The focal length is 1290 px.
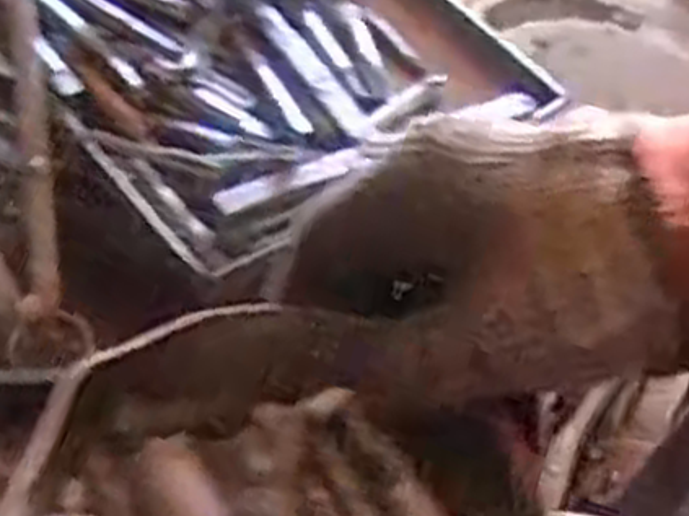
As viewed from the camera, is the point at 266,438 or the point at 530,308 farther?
the point at 266,438

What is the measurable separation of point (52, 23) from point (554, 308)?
0.239 metres

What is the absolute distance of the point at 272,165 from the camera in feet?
1.461

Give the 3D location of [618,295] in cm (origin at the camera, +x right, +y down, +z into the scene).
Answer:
(6.9, 0.9, 33.3)

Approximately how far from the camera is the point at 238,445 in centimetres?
40.1

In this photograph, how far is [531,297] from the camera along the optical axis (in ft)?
1.124

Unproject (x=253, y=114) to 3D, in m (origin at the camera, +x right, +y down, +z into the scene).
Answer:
(-0.034, -0.053, 0.470)

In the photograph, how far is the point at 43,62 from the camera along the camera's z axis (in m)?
0.465

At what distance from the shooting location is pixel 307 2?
0.501m

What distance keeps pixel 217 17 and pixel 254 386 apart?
0.520 feet

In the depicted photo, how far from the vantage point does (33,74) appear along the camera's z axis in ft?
1.528

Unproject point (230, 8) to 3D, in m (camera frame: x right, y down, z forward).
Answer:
(-0.044, -0.095, 0.487)

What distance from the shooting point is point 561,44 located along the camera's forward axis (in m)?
0.887

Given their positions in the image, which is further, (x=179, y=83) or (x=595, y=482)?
(x=595, y=482)

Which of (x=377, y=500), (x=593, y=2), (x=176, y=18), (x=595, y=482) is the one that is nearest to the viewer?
(x=377, y=500)

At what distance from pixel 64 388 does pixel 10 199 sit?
96 millimetres

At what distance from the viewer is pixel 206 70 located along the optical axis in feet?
1.561

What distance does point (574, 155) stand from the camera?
13.48 inches

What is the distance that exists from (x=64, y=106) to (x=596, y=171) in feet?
0.680

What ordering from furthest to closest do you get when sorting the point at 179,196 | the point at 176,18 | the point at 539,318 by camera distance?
the point at 176,18
the point at 179,196
the point at 539,318

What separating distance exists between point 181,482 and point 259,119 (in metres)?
0.149

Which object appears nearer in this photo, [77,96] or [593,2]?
[77,96]

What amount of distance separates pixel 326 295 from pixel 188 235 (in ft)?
0.231
